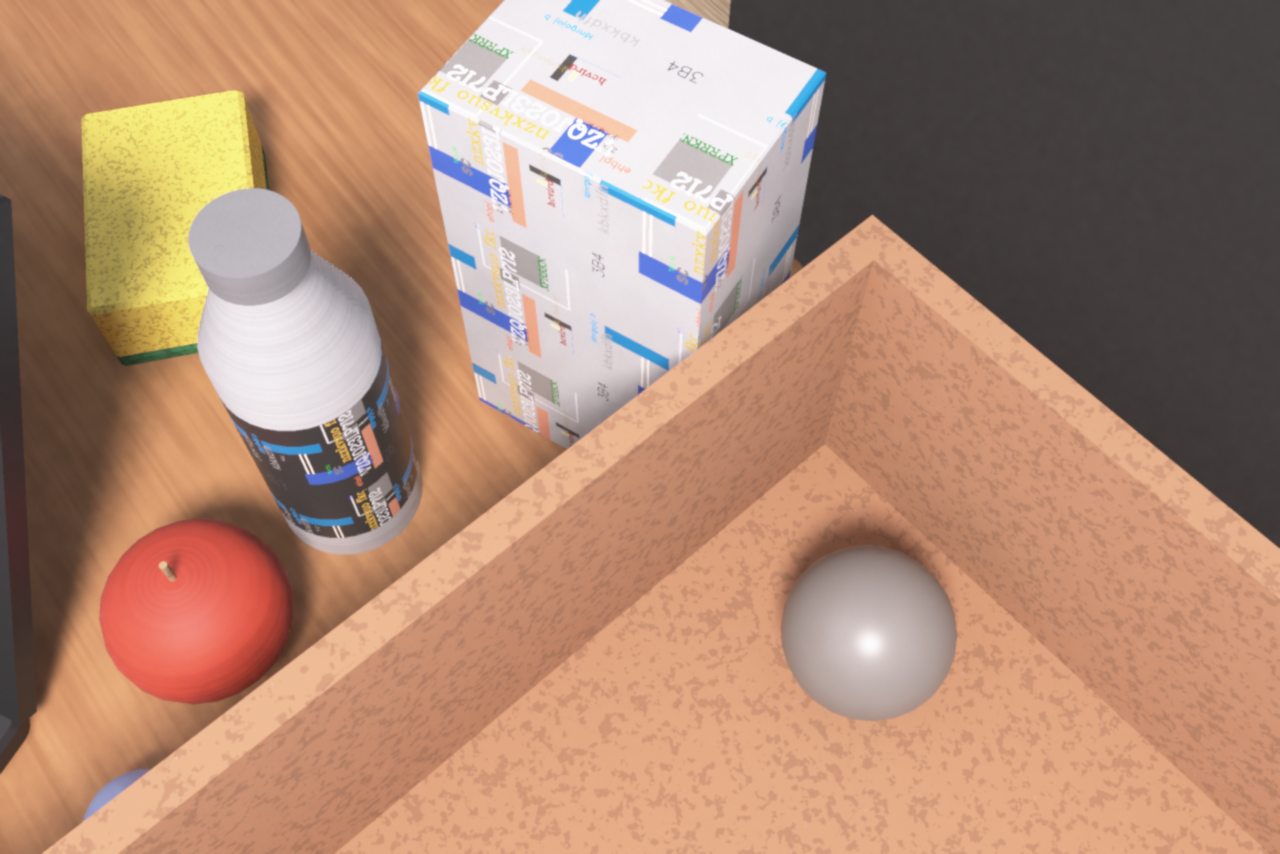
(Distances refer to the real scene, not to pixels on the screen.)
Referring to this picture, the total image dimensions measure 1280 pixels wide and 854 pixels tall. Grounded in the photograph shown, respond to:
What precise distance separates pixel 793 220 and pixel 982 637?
162 millimetres

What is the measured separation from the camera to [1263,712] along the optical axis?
0.384 meters

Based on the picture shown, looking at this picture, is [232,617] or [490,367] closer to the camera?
[232,617]

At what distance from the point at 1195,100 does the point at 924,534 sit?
364 mm

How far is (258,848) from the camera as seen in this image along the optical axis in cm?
37.7

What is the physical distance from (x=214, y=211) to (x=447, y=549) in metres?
0.111

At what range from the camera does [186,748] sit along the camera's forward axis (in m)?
0.326

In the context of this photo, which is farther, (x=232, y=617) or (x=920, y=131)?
(x=920, y=131)

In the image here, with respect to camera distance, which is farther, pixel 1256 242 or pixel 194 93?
pixel 1256 242

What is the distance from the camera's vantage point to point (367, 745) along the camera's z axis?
381 millimetres

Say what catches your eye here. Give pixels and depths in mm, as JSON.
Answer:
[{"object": "ball", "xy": [868, 633], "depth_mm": 408}, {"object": "bottle", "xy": [303, 375], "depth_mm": 382}]

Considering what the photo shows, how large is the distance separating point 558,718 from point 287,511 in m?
0.118

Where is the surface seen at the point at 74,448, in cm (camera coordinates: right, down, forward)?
(-21.3, 0.8, 50.2)

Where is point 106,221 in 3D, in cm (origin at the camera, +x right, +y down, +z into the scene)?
(-20.3, -7.8, 50.5)

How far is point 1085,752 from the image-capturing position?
0.445m

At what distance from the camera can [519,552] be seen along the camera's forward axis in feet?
1.185

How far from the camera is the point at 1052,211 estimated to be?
0.851 metres

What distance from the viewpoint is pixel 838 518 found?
1.595 ft
